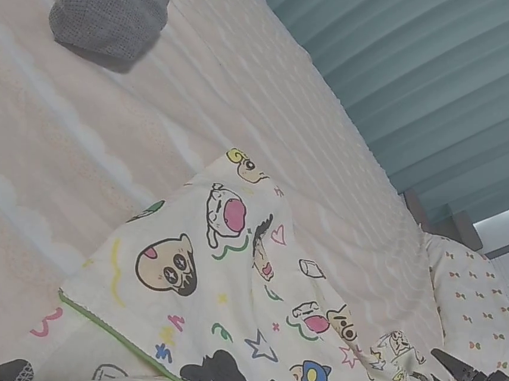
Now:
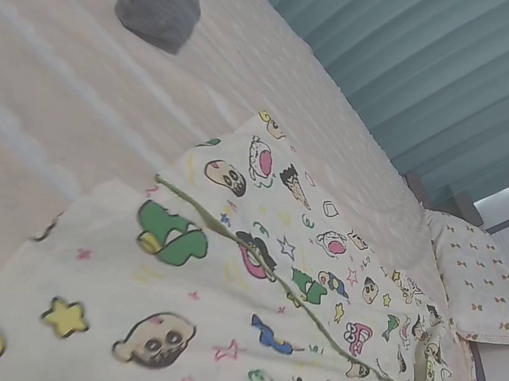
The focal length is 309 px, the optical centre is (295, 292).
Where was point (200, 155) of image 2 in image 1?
[132, 238]
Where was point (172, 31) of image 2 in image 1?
[118, 44]
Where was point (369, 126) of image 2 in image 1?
[368, 141]
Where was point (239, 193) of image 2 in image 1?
[188, 290]
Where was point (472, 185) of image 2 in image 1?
[472, 205]
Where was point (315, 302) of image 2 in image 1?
out of view
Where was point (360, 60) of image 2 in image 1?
[361, 71]
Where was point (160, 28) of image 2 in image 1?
[100, 40]
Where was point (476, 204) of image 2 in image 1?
[476, 225]
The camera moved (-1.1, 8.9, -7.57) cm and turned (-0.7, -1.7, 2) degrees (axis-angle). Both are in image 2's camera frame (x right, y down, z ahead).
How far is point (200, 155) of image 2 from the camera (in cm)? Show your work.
Same point in image 1: (132, 238)
Lens distortion: too large to triangulate
Estimated depth ≈ 25.0 cm
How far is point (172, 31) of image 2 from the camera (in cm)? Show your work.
Same point in image 1: (118, 44)
Lens distortion: too large to triangulate
Estimated depth ≈ 26.5 cm
